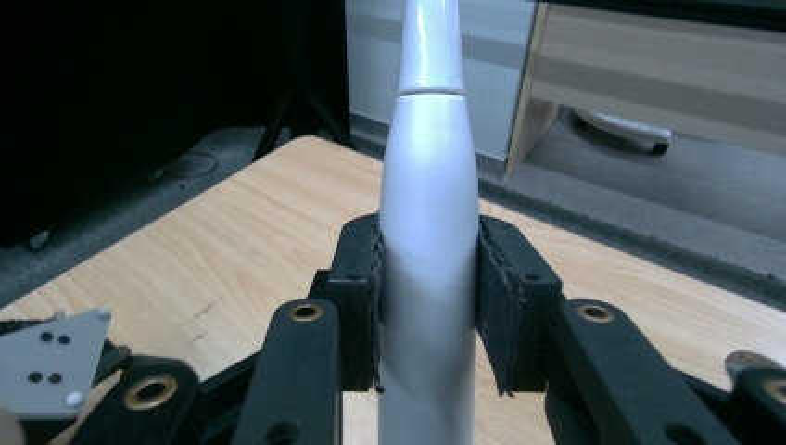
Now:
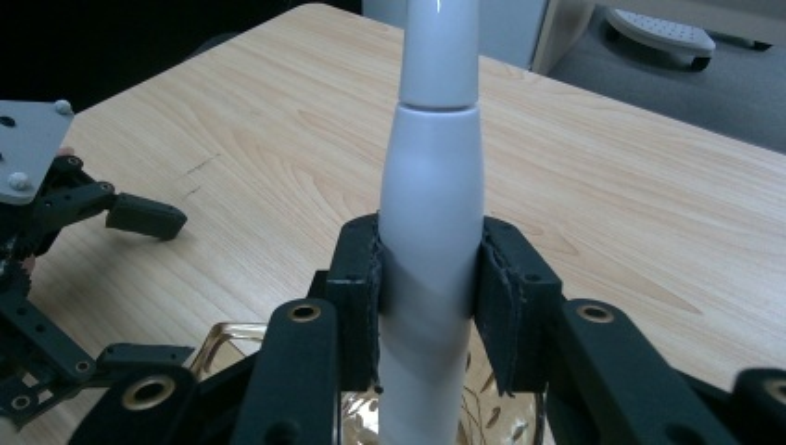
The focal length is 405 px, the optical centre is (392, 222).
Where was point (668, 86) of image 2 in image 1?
[634, 169]
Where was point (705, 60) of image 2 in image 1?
[664, 146]
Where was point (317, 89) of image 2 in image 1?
[311, 227]
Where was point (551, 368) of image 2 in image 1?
on the gripper
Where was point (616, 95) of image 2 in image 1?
[587, 179]
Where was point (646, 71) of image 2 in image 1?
[613, 156]
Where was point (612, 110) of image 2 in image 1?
[568, 243]
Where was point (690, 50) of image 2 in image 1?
[650, 138]
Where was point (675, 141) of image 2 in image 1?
[623, 274]
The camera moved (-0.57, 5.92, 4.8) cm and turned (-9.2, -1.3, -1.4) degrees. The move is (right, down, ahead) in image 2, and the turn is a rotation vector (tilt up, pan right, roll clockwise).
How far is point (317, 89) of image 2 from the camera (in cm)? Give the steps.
In image 1: (311, 227)
Lens distortion: small
Without the rotation = (311, 227) rotated by (9.2, 1.3, 1.4) degrees = (320, 160)
Shift in y = 160 - 89 = 71 px
Pixels from centre = 160 - 222 = -62 px
Depth = (focal length * move down - pixels from centre * move ahead) / shift = (405 * 5.92 - (-62) * 4.8) / 71 = (2397.6 - (-297.6)) / 71 = 2695.2 / 71 = 38.0 cm
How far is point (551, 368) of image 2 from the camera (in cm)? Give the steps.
In image 1: it moves with the camera, so can't triangulate
Depth by eye ~ 7.4 cm
